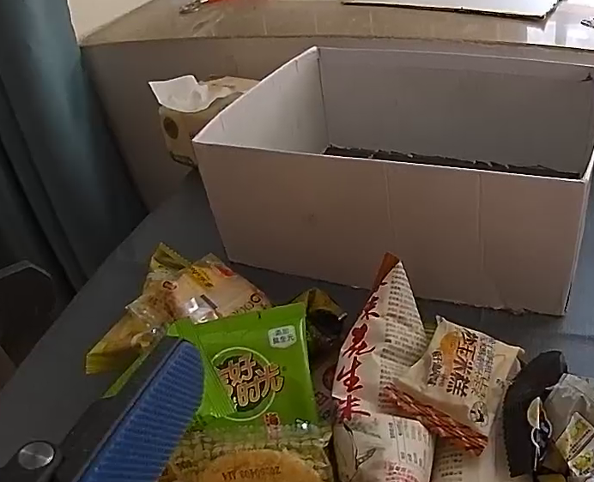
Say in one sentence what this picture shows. An open white box stands on a dark surface behind a pile of packaged snacks, with a tissue box beside it and part of a blue gripper in front.
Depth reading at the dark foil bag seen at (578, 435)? About 8.9 in
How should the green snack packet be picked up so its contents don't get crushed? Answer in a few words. Grip its edge gently
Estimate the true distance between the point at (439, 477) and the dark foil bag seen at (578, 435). About 2.9 in
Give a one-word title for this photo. Snacks
